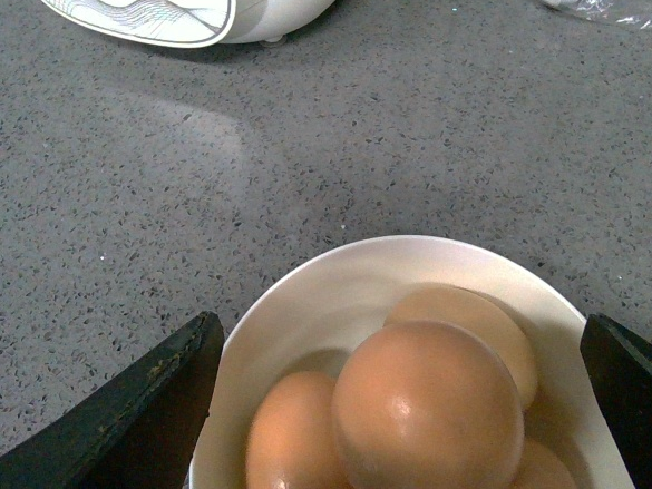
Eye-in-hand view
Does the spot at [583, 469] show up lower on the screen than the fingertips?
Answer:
yes
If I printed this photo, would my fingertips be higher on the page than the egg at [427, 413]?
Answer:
yes
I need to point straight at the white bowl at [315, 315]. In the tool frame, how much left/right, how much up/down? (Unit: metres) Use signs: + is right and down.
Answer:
-0.022, 0.030
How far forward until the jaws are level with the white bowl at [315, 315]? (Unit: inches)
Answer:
1.5
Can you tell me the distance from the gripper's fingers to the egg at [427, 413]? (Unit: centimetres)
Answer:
2.0
